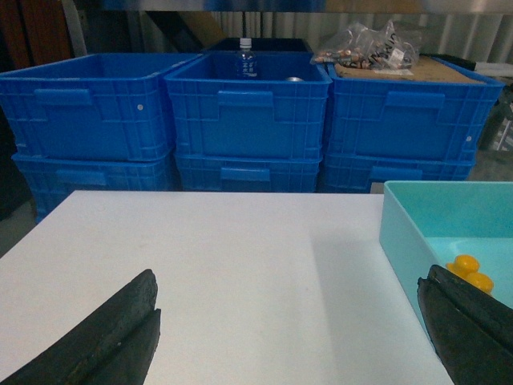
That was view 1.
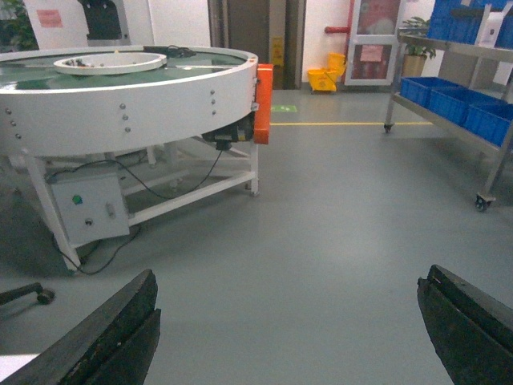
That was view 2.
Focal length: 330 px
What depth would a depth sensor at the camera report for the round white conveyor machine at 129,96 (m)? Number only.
1.210
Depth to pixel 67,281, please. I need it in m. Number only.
1.516
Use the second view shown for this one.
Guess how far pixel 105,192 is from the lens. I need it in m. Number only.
1.402
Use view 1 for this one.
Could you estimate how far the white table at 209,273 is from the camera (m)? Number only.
0.455
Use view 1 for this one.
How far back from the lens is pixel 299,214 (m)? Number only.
0.586
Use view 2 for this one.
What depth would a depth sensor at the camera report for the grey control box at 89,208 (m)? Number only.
1.411
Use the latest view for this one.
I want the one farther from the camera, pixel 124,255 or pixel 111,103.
pixel 124,255
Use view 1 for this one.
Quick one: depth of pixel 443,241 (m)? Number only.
0.513
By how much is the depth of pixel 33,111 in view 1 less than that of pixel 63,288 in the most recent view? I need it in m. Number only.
0.867
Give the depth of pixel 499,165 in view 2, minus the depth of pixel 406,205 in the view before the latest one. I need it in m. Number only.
1.399
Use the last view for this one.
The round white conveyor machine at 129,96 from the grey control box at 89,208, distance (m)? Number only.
0.537
